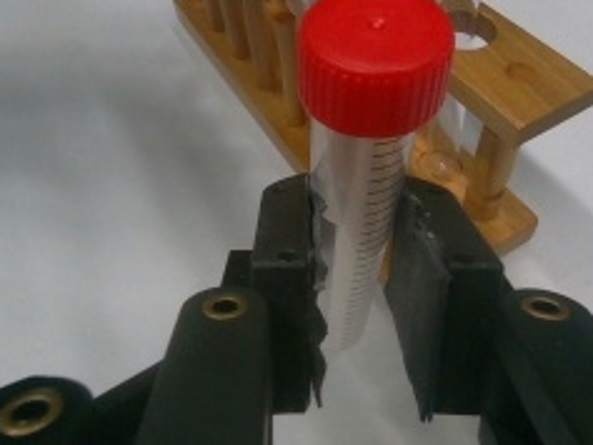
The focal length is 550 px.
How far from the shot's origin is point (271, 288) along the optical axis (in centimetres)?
7.5

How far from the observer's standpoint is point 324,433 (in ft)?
0.634

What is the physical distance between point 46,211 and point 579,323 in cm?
24.7

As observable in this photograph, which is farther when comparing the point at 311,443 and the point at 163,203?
the point at 163,203

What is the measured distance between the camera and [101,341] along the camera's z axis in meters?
0.218

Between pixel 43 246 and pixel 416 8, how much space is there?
229mm

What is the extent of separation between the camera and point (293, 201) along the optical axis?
8.9 centimetres

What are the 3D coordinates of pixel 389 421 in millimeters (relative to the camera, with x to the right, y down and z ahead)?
(33, 70, 195)

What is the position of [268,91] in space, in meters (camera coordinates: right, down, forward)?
(-0.014, -0.067, 0.275)

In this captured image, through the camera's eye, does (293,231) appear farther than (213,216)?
No

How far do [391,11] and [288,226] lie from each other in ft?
0.114

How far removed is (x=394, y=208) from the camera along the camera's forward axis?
86 millimetres

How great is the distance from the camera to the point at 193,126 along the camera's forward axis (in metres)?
0.286

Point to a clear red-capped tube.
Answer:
[369, 131]

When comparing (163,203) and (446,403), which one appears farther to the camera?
(163,203)

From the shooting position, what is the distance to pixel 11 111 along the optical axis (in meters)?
0.302

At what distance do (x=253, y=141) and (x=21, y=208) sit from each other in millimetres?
117

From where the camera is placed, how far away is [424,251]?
0.262ft
